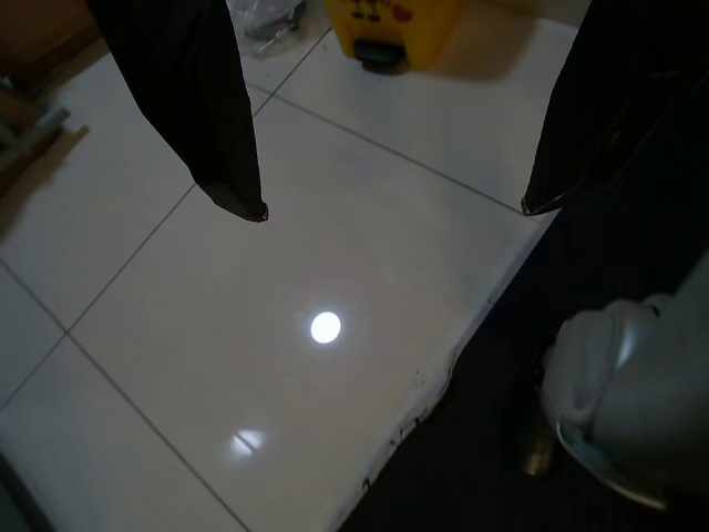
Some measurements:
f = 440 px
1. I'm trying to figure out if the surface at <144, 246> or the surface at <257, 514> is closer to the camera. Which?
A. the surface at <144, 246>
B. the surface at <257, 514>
B
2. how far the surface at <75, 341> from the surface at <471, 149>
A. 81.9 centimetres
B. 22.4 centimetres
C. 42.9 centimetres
A
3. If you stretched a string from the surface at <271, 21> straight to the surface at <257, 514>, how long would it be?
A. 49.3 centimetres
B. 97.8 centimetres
B
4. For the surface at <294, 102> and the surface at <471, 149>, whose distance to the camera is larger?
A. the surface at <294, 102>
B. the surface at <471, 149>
A
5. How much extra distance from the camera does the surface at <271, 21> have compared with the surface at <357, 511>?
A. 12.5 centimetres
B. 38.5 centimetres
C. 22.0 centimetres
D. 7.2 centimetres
B
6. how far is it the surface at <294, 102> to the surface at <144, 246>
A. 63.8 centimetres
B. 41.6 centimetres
B
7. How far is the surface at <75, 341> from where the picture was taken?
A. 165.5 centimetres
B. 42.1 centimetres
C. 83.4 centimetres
C
